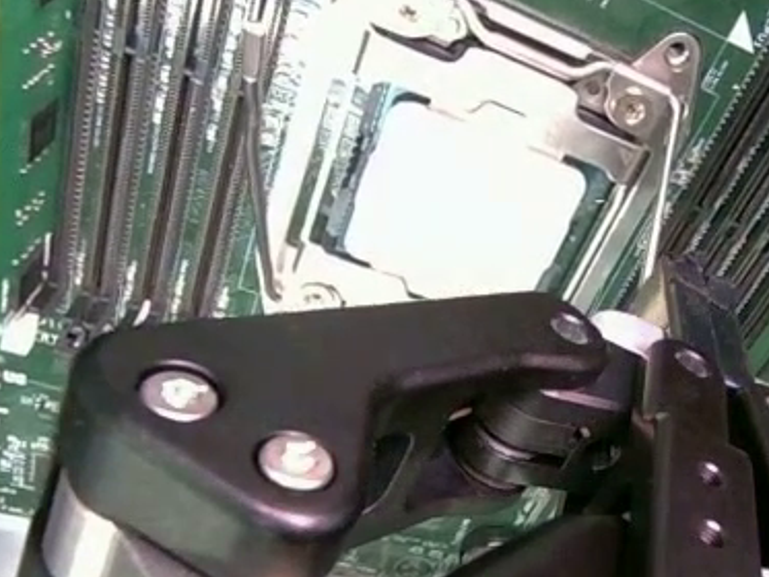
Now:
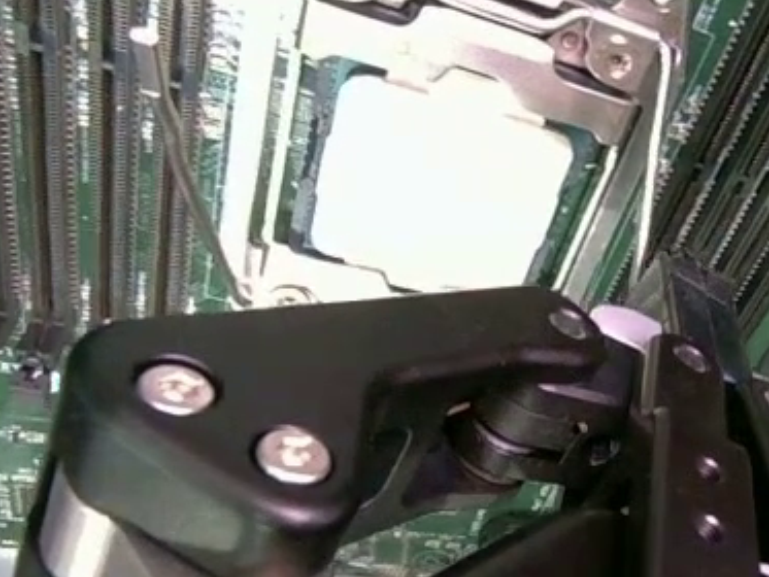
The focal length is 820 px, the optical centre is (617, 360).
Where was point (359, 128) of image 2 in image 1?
[400, 150]
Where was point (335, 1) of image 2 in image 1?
[392, 35]
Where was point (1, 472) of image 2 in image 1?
[21, 439]
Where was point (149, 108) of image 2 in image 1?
[216, 113]
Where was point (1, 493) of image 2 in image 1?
[17, 460]
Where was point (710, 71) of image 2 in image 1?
[713, 126]
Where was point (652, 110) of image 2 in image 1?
[660, 155]
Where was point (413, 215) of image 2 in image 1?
[438, 229]
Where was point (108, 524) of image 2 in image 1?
on the gripper
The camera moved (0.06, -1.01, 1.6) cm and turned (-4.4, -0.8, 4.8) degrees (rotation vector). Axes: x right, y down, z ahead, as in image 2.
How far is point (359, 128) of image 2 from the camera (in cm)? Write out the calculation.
In image 1: (400, 150)
Lens distortion: small
Without the rotation = (400, 150) rotated by (4.4, 0.8, -4.8) degrees = (388, 101)
Disparity in x = 388 − 359 = 29 px
Pixels from centre = 388 − 617 = -229 px
Depth = (focal length × move right − pixels from centre × move ahead) / disparity = (820 × 0.06 − (-229) × 1.6) / 29 = (49.2 − (-366.4)) / 29 = 415.6 / 29 = 14.3 cm
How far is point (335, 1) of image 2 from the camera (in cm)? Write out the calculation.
In image 1: (392, 35)
Lens distortion: small
Without the rotation = (392, 35) rotated by (4.4, 0.8, -4.8) degrees = (367, -18)
Disparity in x = 367 − 335 = 32 px
Pixels from centre = 367 − 617 = -250 px
Depth = (focal length × move right − pixels from centre × move ahead) / disparity = (820 × 0.06 − (-250) × 1.6) / 32 = (49.2 − (-400)) / 32 = 449.2 / 32 = 14.0 cm
